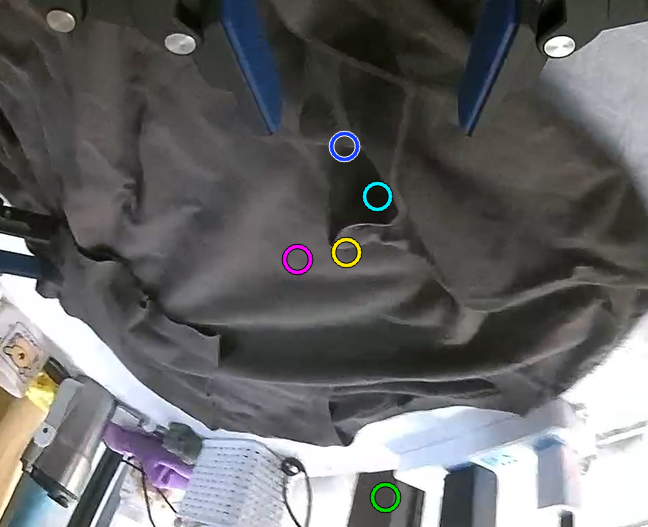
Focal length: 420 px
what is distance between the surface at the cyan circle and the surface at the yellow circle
4.6 centimeters
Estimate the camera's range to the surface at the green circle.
44.7 centimeters
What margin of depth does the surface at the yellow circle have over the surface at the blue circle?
4.5 centimeters
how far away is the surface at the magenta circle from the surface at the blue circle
8.2 centimeters
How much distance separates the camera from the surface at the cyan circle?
20.4 centimeters
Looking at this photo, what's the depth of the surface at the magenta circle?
25.1 centimeters
